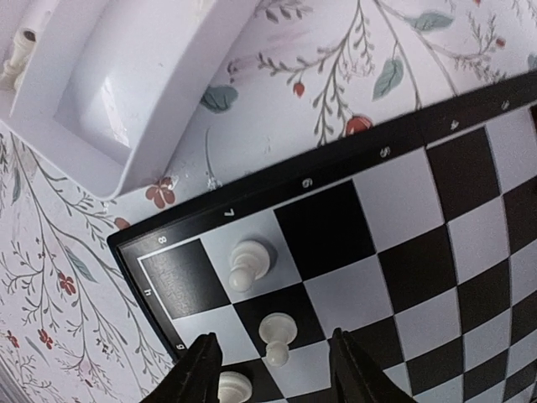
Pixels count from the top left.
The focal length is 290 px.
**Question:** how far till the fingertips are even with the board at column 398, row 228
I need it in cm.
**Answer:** 2.7

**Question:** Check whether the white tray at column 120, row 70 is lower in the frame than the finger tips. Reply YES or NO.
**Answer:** NO.

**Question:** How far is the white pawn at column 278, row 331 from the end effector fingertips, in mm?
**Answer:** 14

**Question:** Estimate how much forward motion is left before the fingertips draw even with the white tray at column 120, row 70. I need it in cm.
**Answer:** 7.0

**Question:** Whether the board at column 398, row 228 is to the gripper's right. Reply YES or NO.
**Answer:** YES.

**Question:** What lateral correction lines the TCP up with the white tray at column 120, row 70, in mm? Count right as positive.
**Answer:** -73

